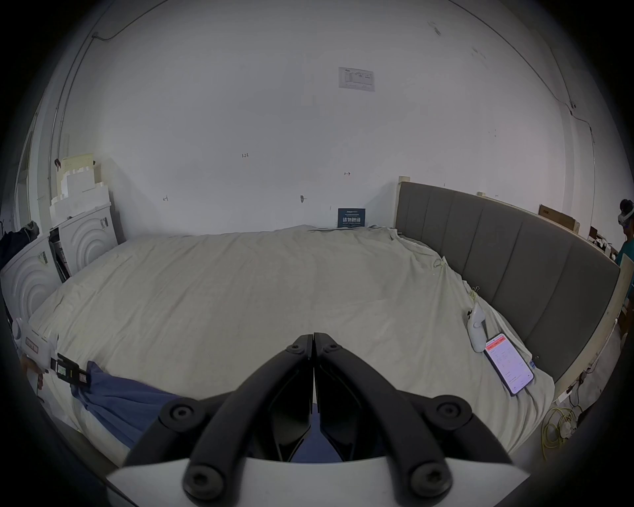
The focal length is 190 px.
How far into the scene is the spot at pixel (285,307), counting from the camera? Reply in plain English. Approximately 47.3cm.
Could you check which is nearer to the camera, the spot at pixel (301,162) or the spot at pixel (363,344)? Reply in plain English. It's the spot at pixel (363,344).
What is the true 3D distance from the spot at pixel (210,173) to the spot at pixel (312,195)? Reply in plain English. Looks like 66.9cm.
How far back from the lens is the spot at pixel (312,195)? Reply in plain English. Roughly 110.2cm from the viewpoint.
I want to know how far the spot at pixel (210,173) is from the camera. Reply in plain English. About 98.4cm from the camera.
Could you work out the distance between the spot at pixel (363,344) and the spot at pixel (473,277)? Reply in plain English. Around 43.3cm, point to point.
